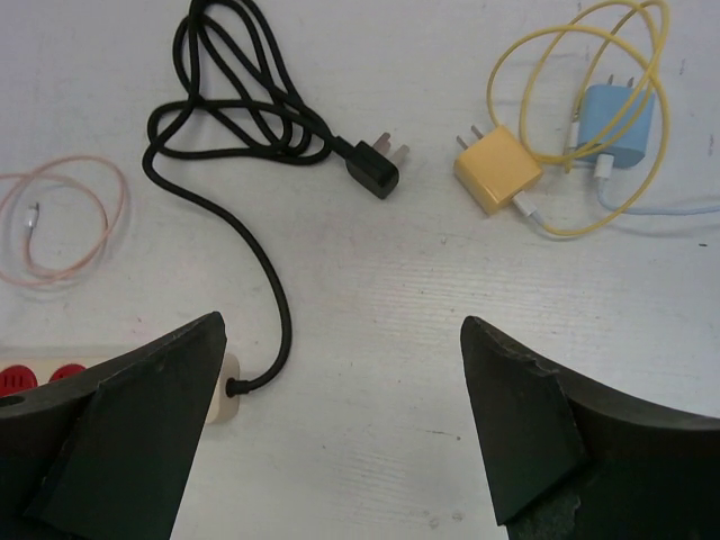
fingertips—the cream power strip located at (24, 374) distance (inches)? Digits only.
11.4
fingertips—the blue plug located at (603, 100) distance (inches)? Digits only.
9.9
